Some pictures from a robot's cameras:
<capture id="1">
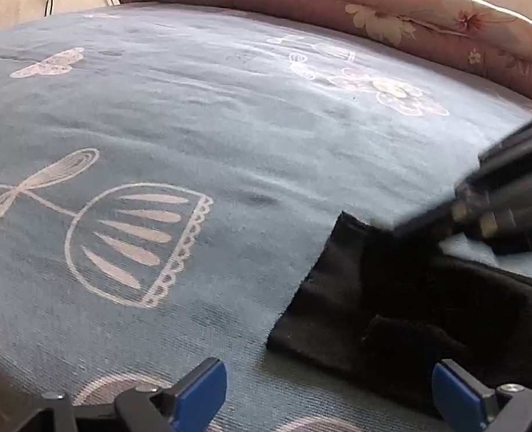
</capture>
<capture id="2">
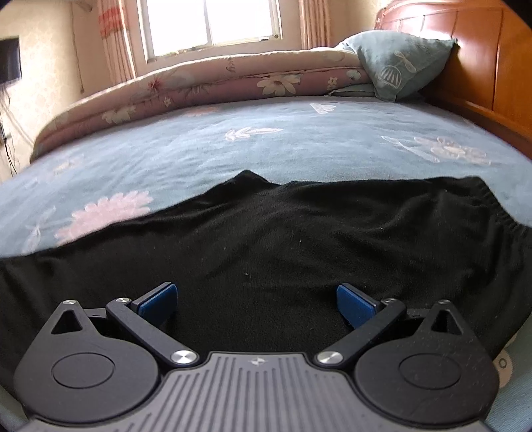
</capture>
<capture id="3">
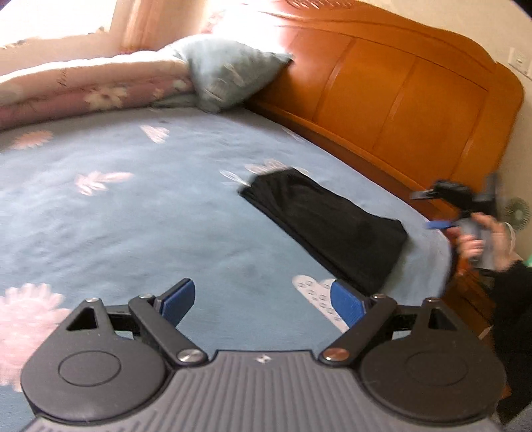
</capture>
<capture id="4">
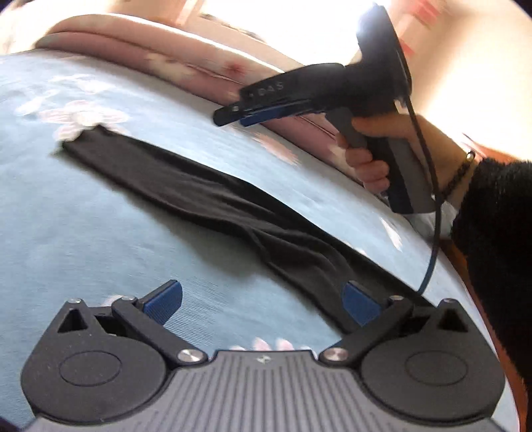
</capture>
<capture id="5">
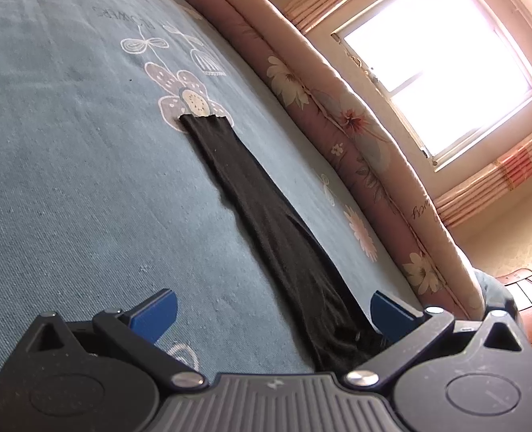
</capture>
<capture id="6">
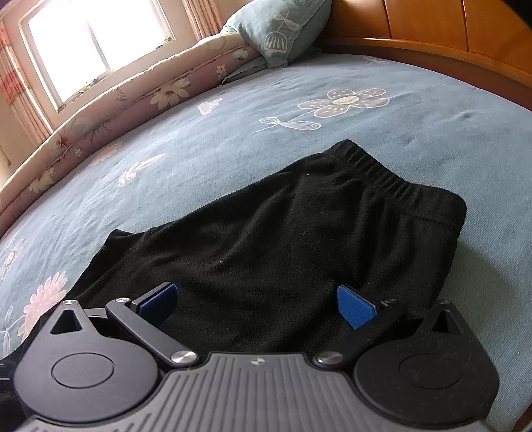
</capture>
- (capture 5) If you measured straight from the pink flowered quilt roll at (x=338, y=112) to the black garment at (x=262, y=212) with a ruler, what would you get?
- approx. 58.5 cm
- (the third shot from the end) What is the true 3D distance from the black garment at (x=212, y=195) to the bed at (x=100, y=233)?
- approx. 16.1 cm
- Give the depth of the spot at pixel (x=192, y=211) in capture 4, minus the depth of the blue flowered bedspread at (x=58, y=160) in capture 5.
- 10.6 cm
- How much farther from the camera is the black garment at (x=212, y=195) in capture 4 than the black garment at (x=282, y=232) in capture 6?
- 13.0 cm
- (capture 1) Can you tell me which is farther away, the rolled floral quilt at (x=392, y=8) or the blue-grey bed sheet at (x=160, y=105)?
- the rolled floral quilt
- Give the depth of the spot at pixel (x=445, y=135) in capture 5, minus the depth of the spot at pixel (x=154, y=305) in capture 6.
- 201.4 cm
